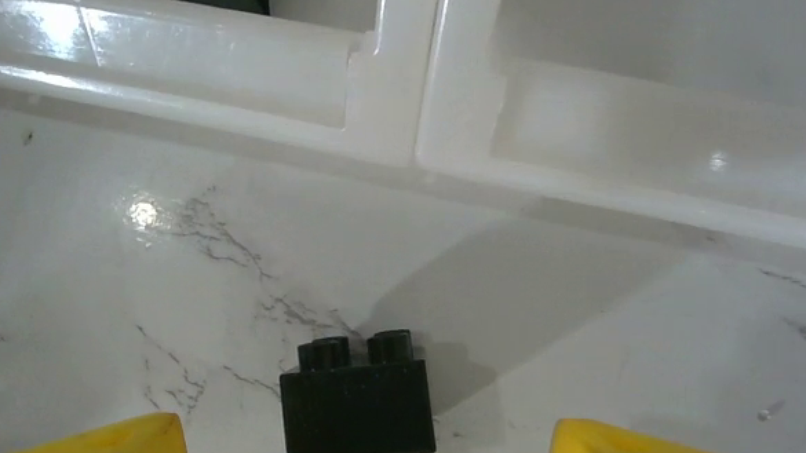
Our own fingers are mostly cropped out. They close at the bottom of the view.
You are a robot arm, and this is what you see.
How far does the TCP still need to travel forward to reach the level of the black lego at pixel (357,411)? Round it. 2 centimetres in the pointing direction.
